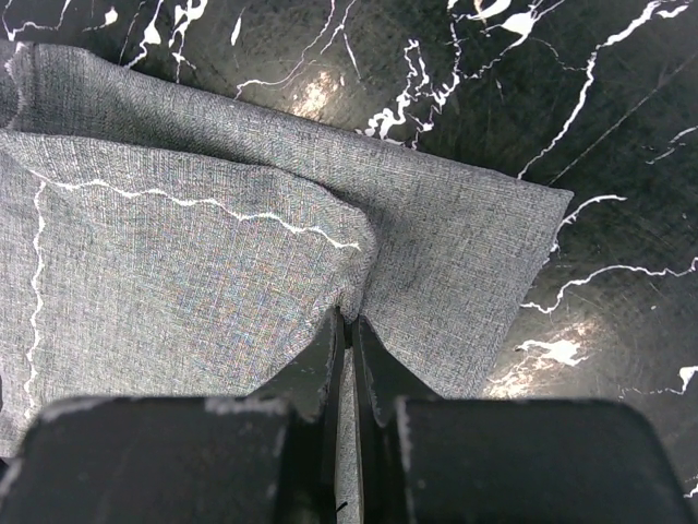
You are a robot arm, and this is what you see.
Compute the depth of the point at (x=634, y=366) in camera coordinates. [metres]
Close to 0.169 metres.
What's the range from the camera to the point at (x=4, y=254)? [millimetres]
Approximately 220 millimetres.
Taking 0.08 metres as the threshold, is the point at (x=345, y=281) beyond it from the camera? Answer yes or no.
yes
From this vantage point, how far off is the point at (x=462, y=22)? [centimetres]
15.1 centimetres or so.
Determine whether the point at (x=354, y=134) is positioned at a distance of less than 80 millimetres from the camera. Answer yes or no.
no
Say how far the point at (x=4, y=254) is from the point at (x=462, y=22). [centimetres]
Roughly 24.5 centimetres.
